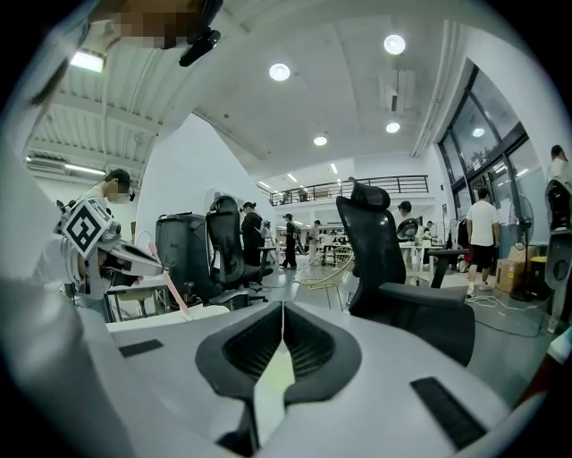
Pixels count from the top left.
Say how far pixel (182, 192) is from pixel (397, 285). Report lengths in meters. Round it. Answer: 2.9 meters
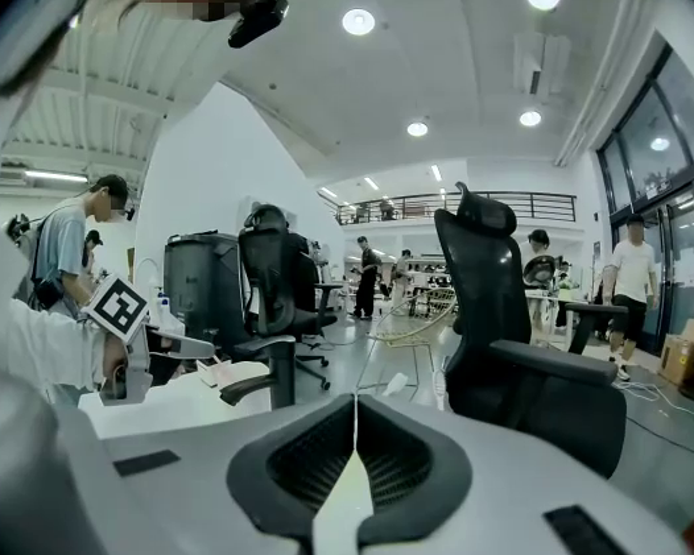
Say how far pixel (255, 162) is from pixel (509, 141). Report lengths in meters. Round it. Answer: 5.9 meters
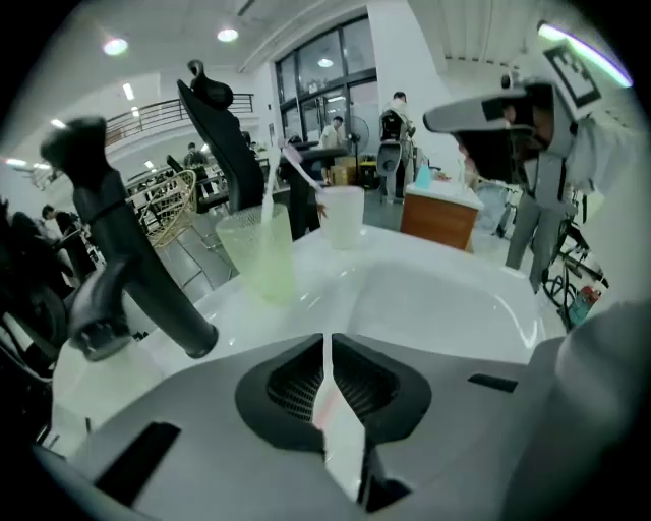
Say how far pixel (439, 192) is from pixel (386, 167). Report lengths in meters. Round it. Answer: 1.4 meters
